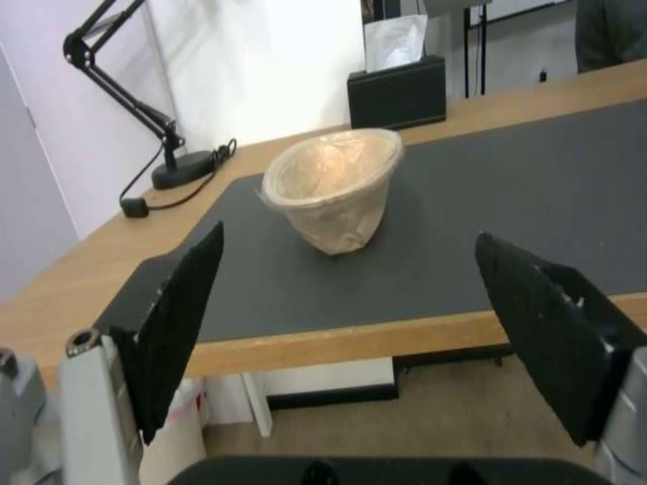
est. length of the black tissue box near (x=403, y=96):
19.5 centimetres
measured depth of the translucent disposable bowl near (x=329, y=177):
42.2 centimetres
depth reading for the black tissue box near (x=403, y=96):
67.2 centimetres
